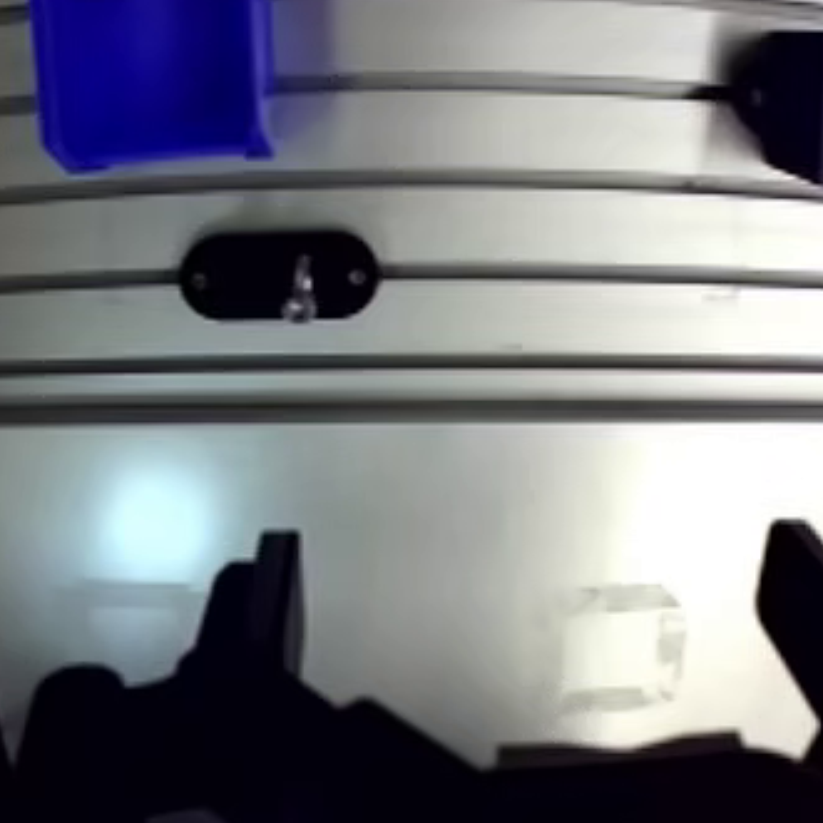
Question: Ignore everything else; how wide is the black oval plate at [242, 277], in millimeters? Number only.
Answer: 47

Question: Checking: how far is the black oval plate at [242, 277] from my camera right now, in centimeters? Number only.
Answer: 48.2

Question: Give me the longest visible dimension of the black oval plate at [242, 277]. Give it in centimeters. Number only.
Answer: 10.6

